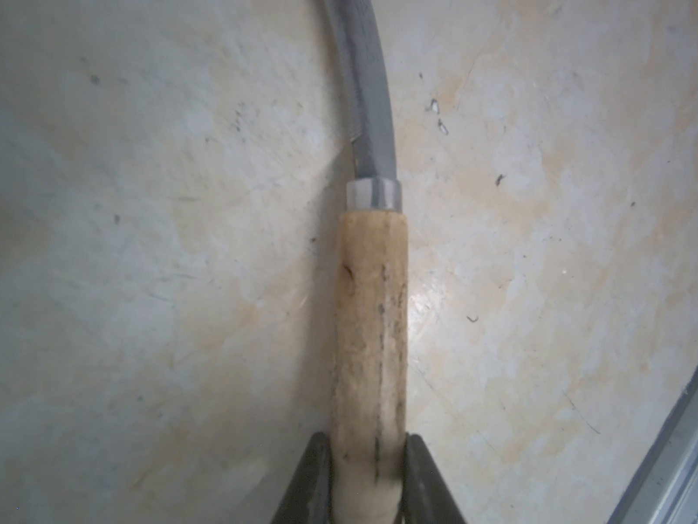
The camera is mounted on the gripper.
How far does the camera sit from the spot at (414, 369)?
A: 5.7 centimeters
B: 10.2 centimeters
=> B
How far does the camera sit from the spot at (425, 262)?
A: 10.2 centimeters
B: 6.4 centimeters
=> A
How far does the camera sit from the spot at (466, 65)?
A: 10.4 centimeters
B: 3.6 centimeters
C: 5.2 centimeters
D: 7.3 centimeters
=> A
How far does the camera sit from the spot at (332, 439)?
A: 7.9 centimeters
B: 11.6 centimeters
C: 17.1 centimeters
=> A
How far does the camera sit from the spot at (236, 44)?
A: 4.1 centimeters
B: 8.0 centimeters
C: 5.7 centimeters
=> B
